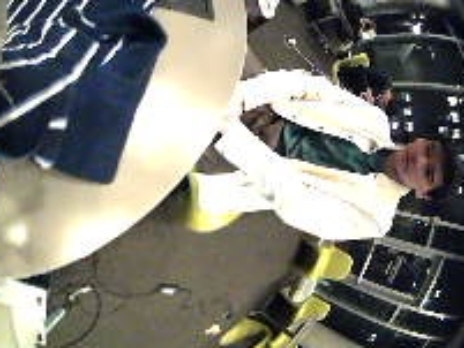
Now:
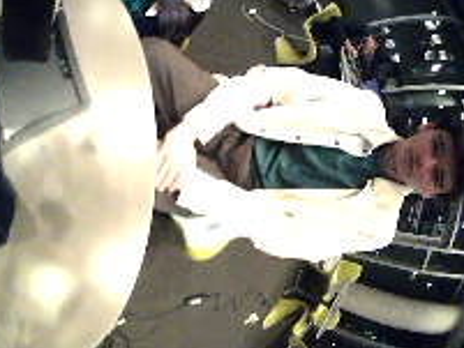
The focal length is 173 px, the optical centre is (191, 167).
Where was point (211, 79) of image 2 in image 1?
[261, 68]
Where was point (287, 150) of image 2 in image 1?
[309, 137]
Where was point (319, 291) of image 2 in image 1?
[284, 321]
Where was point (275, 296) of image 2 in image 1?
[242, 313]
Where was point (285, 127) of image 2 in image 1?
[311, 118]
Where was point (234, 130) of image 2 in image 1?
[269, 110]
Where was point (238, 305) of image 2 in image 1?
[206, 309]
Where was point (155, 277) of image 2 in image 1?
[138, 251]
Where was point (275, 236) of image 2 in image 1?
[295, 196]
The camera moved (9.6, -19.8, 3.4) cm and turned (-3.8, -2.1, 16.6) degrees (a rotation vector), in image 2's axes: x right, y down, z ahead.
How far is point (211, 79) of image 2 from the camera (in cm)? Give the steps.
In image 1: (261, 68)
Lens distortion: too large to triangulate
Estimated depth ≈ 47.0 cm
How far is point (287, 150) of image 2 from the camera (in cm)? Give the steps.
In image 1: (309, 137)
Lens distortion: too large to triangulate
Estimated depth ≈ 46.8 cm
